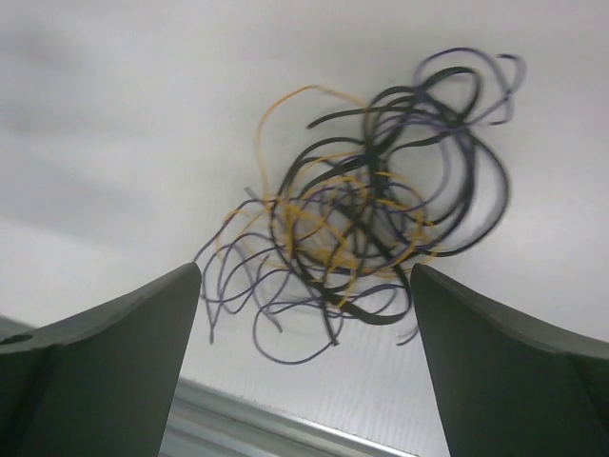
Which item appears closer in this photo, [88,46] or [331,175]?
[331,175]

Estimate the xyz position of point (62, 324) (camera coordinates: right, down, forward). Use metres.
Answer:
(-0.059, 0.023, 0.087)

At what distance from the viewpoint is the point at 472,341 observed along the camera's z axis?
9.5 cm

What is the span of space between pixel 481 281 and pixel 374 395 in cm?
11.8

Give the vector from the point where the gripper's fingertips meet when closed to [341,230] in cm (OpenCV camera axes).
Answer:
(2.5, -1.5, 12.2)

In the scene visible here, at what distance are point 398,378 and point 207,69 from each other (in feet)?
0.904

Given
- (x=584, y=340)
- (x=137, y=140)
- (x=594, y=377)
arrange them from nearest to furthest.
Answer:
(x=594, y=377), (x=584, y=340), (x=137, y=140)

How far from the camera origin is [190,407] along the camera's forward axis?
0.324 meters

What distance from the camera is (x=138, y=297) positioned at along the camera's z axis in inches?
4.14

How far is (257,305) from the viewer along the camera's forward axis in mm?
296

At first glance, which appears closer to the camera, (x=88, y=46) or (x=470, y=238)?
(x=470, y=238)

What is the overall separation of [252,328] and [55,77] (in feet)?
0.899

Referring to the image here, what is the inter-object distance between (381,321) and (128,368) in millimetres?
208

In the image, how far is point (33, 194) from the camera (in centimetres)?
33.8

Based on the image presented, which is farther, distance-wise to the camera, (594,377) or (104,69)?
(104,69)

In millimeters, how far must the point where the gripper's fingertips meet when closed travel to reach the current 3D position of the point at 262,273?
148

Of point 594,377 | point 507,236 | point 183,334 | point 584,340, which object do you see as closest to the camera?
point 594,377

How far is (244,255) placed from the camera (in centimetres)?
29.4

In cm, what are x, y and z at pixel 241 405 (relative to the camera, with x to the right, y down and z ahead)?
(-5.7, 15.0, 31.1)

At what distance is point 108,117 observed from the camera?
310 millimetres

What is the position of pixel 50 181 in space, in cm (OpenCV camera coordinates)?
(-23.3, -4.1, 33.1)

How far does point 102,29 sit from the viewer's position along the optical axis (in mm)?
303

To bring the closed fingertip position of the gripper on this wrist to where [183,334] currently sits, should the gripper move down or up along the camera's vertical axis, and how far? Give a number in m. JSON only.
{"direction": "down", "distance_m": 0.021}

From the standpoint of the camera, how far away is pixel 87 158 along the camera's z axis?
32.0 centimetres

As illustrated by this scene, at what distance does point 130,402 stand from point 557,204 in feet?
0.850

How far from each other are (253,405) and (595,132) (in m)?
0.315

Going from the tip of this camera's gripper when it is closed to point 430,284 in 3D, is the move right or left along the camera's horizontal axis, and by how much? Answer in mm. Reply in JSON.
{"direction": "right", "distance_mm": 43}
